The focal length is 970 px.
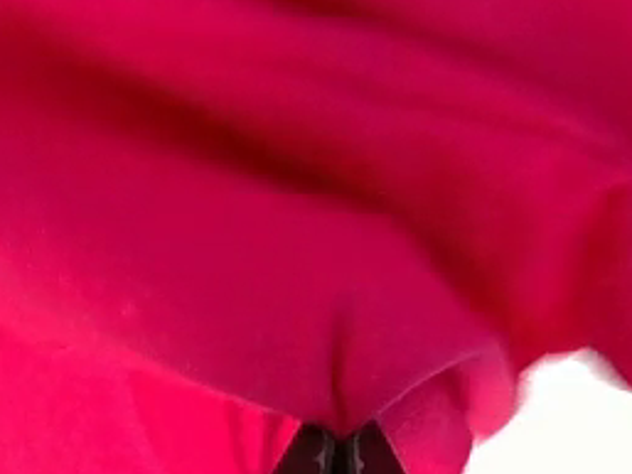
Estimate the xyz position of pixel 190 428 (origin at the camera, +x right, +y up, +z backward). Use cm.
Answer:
(-3.0, -4.6, -23.0)

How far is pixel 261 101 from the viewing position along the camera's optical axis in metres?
0.189

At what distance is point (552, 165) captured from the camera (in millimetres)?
196

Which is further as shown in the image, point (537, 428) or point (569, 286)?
point (537, 428)

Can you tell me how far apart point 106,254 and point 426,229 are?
0.064m

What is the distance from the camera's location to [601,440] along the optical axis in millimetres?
251

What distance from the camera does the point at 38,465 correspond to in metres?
0.241

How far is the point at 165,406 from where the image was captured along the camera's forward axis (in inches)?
9.02

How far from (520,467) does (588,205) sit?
89 mm

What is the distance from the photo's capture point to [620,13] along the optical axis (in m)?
0.192

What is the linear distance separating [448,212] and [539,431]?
3.22 inches

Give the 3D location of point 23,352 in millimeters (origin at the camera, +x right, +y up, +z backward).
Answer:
(-68, -27, -225)

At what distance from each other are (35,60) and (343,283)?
2.83 inches

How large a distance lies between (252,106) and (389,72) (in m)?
0.027

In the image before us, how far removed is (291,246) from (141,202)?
0.030 metres

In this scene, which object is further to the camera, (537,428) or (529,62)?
(537,428)

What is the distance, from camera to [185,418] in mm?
229

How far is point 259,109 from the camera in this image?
19.0 cm

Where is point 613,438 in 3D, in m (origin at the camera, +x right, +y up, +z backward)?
(0.079, -0.054, -0.251)

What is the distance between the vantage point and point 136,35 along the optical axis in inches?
7.22
